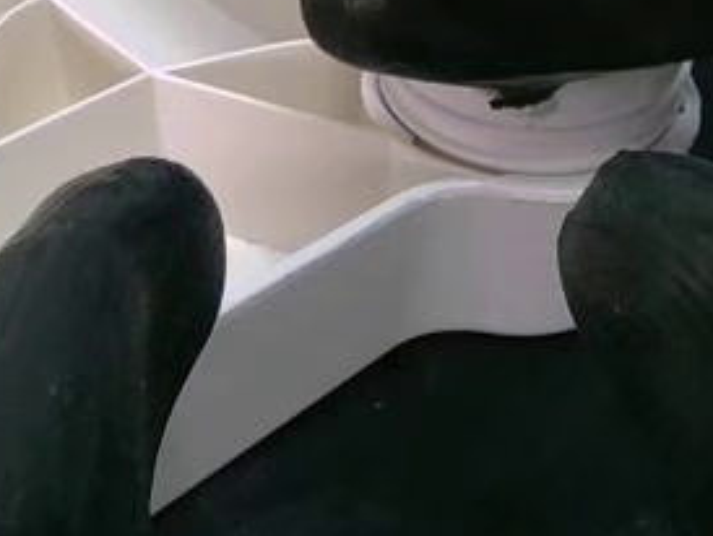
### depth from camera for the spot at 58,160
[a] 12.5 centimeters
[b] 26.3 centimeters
a

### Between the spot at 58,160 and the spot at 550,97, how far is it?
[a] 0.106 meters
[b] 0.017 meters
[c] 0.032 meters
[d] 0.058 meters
d

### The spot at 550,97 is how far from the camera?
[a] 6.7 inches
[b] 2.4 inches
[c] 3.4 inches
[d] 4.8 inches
d

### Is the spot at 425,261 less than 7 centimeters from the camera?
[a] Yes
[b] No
b

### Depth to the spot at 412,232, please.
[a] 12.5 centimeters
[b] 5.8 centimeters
a

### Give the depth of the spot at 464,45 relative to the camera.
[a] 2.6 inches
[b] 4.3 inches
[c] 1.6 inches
b

